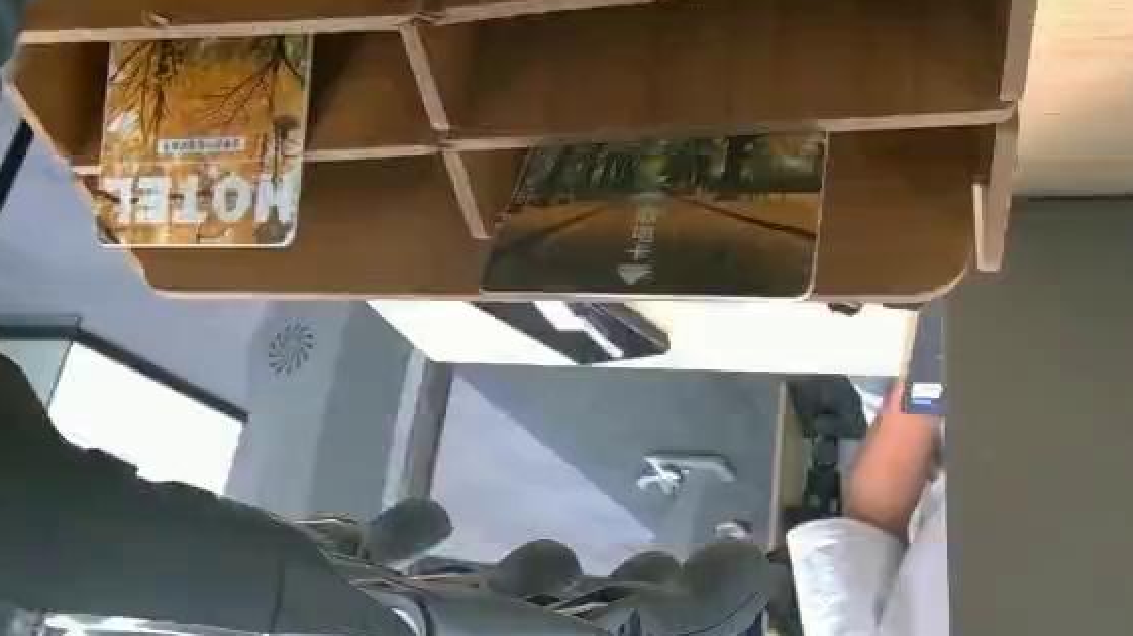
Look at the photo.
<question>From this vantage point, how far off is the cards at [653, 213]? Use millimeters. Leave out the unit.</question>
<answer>142</answer>
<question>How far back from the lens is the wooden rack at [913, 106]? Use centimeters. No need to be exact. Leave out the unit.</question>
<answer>14</answer>
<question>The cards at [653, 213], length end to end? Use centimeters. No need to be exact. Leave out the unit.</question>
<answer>5</answer>
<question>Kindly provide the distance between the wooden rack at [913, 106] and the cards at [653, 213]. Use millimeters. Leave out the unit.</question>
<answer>45</answer>
